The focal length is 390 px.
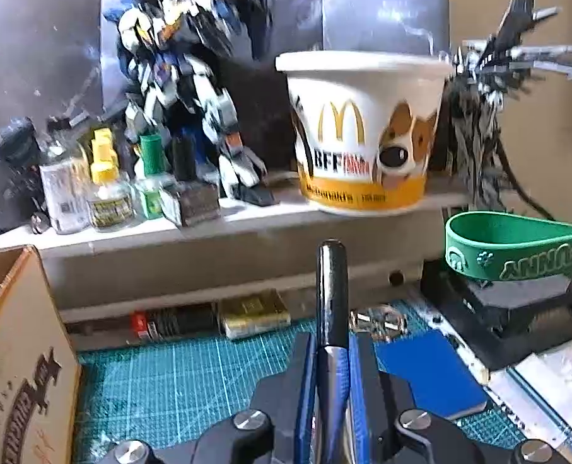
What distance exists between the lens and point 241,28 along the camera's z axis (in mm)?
334

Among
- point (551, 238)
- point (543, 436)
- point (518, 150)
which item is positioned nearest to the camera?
point (551, 238)

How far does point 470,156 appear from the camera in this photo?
0.37 meters

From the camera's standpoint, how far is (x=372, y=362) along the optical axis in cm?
10.1

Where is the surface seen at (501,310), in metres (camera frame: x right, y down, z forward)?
(0.210, 0.077, 0.336)

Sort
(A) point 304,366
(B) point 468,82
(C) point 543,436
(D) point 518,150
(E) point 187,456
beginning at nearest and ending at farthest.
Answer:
(E) point 187,456
(A) point 304,366
(C) point 543,436
(B) point 468,82
(D) point 518,150

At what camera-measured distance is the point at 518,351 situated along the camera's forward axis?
336 millimetres

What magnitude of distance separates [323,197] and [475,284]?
0.21m

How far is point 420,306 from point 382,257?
10.2 cm

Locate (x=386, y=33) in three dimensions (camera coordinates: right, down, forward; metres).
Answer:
(0.113, -0.240, 0.414)

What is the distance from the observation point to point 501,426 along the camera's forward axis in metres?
0.28

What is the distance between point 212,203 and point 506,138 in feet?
1.68

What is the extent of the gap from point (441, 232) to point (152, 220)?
0.41 m

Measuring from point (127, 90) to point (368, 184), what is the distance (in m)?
0.28

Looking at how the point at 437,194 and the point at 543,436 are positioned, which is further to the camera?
the point at 437,194

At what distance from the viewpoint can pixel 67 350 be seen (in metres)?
0.34

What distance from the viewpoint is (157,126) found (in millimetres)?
369

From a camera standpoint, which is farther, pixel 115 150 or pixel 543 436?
pixel 115 150

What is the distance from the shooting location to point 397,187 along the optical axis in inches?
13.56

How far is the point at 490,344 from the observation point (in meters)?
0.35

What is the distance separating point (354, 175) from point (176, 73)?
7.56 inches

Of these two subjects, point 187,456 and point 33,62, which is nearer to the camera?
point 187,456

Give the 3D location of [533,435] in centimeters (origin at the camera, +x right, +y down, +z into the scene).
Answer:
(21.3, 18.0, 25.7)
